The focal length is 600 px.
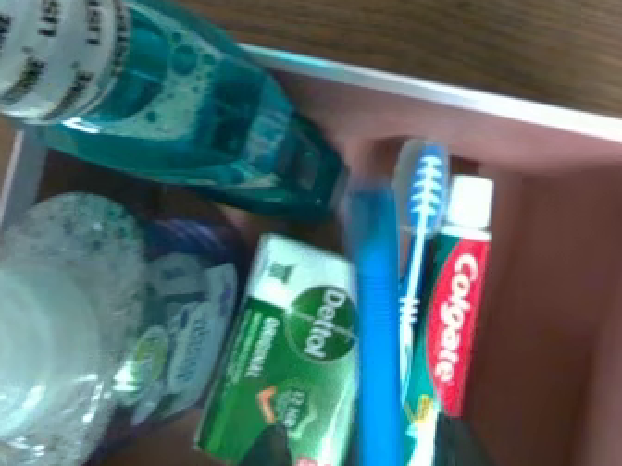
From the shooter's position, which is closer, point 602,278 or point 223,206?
point 602,278

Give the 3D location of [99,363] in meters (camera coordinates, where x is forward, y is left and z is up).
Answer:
(0.156, 0.054, -0.033)

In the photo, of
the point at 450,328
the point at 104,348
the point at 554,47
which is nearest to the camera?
the point at 104,348

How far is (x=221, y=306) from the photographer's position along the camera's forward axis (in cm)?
22.3

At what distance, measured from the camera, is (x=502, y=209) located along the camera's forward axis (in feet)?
0.768

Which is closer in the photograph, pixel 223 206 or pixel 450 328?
pixel 450 328

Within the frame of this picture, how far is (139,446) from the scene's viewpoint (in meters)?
0.260

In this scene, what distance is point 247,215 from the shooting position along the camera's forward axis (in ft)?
0.842

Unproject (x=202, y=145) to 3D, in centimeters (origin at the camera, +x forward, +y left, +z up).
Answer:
(12.6, 2.2, 1.8)

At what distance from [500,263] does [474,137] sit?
62mm

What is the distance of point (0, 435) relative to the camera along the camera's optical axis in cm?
13.9

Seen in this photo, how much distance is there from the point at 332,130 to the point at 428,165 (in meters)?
0.044

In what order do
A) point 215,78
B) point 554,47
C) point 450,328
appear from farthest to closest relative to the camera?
point 554,47 > point 450,328 > point 215,78

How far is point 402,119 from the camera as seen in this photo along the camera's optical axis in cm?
19.5

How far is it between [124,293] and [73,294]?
0.016 metres

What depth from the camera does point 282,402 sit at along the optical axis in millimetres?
219

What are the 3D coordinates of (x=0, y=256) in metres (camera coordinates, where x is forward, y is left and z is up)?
(0.167, 0.084, -0.006)

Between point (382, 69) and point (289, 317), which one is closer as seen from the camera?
point (289, 317)

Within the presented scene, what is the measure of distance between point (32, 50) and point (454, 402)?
0.588 feet

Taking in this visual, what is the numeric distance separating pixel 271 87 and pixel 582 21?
6.44 inches

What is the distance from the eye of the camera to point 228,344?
229 mm

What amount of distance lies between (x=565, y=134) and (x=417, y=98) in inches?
1.62

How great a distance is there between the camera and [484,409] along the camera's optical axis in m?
0.232
